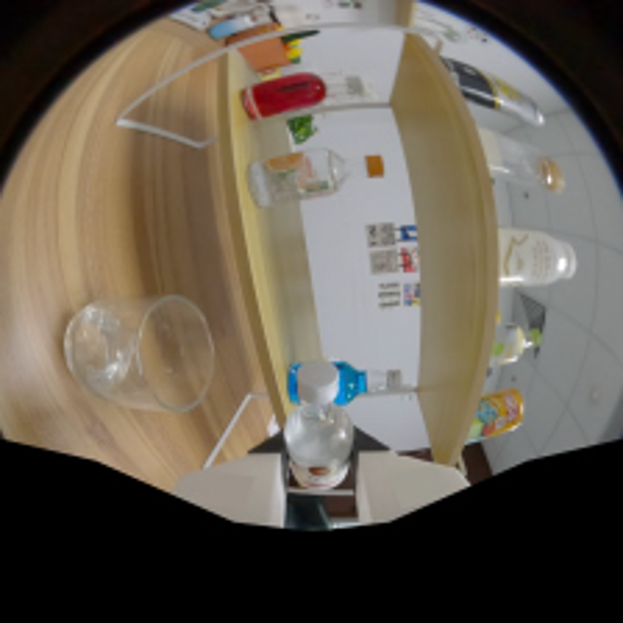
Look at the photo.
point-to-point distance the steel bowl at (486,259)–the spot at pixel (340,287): No steel bowl in view
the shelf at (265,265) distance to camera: 18 cm
